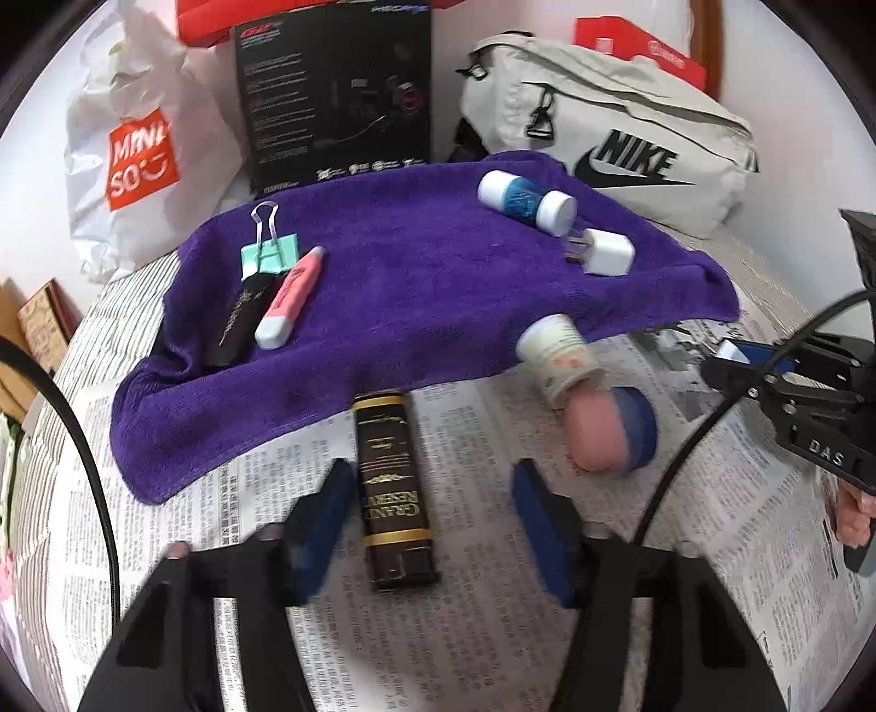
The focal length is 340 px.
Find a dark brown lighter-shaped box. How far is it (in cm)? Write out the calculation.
Pixel: (391, 493)
Edges: (359, 496), (421, 485)
Apparent size = √((421 - 359)² + (496 - 485)²) = 63 px
Actual size ≈ 2.2 cm
Distance = focal length · actual size / apparent size = 340 · 2.2 / 63 = 11.9 cm
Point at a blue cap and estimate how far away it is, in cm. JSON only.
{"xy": [643, 429], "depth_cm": 11.3}
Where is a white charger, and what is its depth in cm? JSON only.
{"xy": [605, 252], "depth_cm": 18.5}
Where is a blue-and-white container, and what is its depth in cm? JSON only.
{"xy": [525, 200], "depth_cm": 22.4}
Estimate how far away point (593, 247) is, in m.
0.187
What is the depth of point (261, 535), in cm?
7.1
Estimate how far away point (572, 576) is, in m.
0.063
